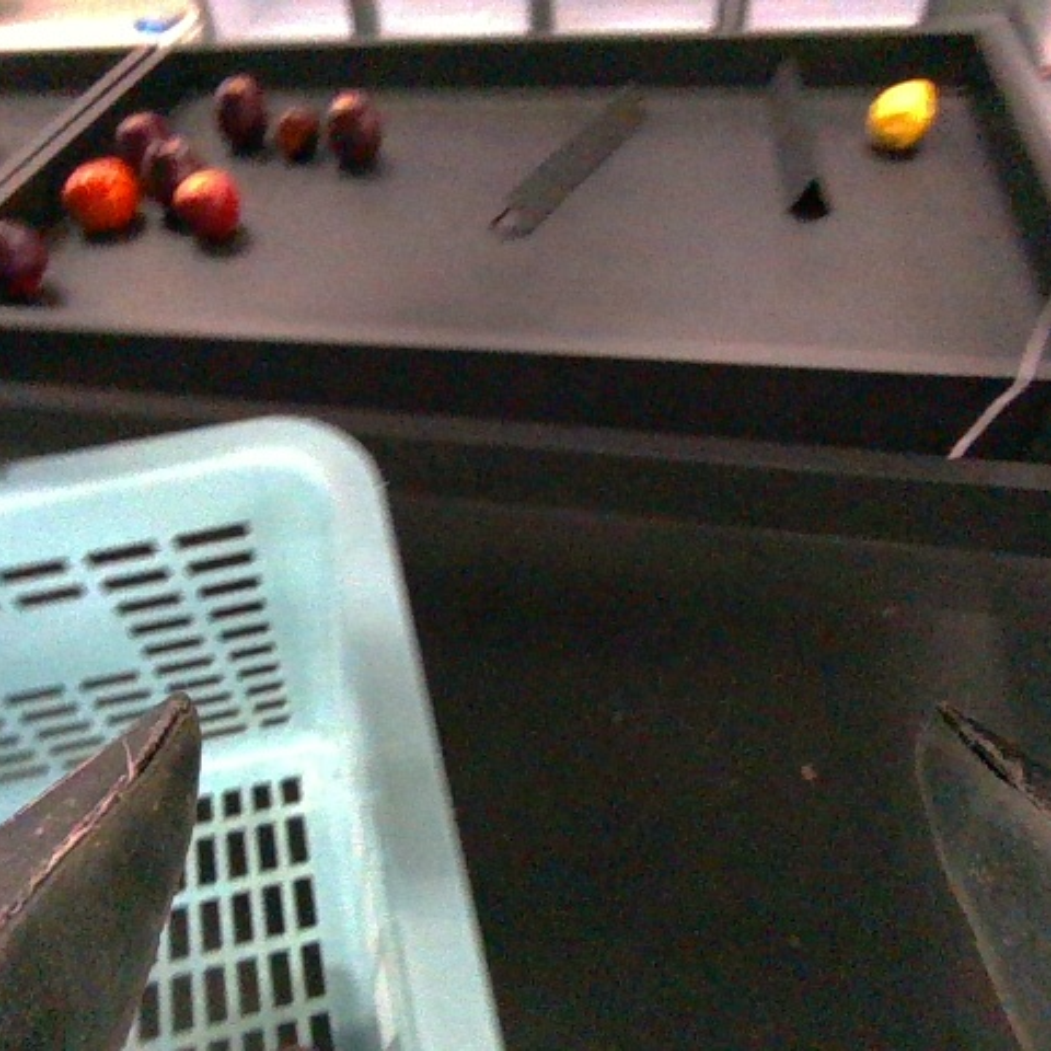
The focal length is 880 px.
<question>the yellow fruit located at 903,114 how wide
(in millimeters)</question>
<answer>~76 millimeters</answer>
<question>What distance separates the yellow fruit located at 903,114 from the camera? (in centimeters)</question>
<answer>~102 centimeters</answer>
